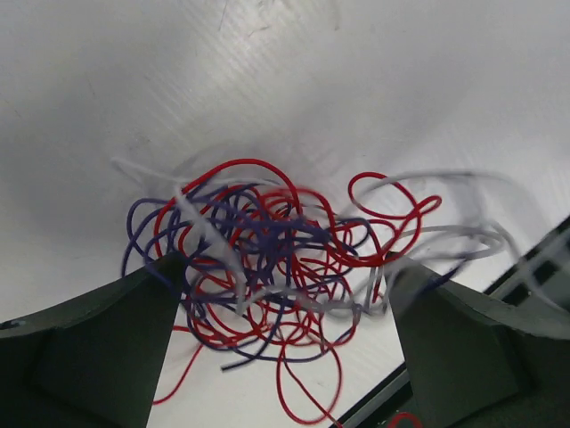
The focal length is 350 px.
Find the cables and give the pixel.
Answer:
(276, 267)

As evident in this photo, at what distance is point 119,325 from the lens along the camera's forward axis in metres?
0.091

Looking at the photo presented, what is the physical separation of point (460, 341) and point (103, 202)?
138 mm

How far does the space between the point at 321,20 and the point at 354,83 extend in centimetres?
3.0

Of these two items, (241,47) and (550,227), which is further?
(550,227)

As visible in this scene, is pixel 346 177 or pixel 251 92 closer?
pixel 251 92

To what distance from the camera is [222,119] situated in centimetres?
14.6

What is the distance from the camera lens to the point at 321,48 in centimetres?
14.6

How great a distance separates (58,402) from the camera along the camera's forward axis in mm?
68

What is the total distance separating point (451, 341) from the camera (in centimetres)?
8.8

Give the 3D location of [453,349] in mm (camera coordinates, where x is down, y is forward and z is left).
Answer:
(33, 88, -42)

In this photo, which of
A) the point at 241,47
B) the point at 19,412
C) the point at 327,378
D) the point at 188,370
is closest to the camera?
the point at 19,412

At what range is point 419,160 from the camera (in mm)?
184

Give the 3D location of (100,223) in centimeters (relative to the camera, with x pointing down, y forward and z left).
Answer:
(0.2, 14.8, 8.0)

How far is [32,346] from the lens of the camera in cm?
6.0

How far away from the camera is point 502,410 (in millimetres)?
70

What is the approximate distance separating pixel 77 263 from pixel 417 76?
0.581ft

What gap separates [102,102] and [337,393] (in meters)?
0.226
